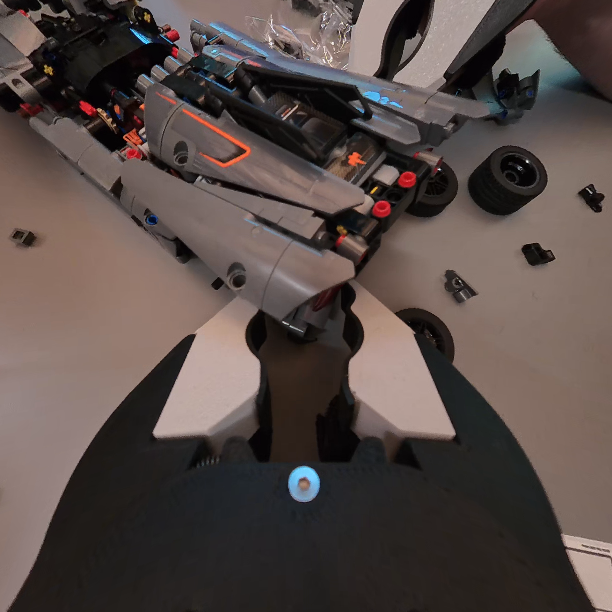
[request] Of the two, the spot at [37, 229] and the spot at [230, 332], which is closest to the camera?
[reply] The spot at [230, 332]
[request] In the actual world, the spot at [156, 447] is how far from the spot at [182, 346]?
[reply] About 0.034 m
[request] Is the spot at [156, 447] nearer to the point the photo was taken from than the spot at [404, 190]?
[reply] Yes
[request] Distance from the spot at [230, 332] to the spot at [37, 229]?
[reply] About 0.155 m
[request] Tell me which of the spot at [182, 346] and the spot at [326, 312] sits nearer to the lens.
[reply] The spot at [182, 346]
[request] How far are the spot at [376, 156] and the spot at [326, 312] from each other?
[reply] About 0.061 m
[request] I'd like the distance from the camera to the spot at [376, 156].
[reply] About 0.090 m
